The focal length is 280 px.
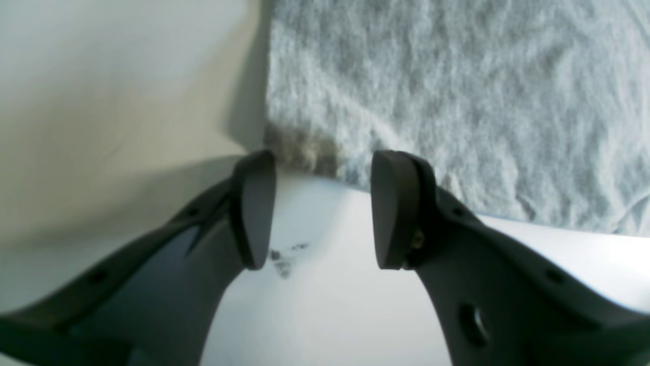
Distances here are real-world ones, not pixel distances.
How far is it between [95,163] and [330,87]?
10.0 centimetres

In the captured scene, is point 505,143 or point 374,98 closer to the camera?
point 374,98

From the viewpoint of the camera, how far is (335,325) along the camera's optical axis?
128mm

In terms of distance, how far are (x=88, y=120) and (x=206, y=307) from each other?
0.277ft

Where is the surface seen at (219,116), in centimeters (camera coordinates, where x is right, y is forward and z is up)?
(-4.6, 11.6, 2.9)

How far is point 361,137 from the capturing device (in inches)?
5.31

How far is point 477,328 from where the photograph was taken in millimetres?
71

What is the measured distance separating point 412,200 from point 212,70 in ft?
0.32

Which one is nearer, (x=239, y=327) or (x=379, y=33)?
(x=239, y=327)

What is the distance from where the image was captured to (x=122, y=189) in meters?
0.10

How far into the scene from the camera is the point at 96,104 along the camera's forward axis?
103 mm

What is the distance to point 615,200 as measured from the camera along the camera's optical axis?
0.625 feet

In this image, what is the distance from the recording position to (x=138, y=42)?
10.8 centimetres

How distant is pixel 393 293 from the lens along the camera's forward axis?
138mm

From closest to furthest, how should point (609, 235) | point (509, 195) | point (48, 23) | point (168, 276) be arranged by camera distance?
point (168, 276), point (48, 23), point (509, 195), point (609, 235)

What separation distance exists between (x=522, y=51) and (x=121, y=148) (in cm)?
22.2

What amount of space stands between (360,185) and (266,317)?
0.07 m

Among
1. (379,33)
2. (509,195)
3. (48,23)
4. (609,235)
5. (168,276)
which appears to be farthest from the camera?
(609,235)

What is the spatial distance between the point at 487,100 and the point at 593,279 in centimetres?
14.4

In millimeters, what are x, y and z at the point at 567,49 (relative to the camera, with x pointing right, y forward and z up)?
(161, 184, 93)

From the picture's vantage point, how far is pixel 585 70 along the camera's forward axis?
18.9 cm

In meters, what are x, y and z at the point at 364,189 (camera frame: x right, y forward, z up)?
(0.017, 0.135, -0.002)

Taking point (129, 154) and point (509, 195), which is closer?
point (129, 154)
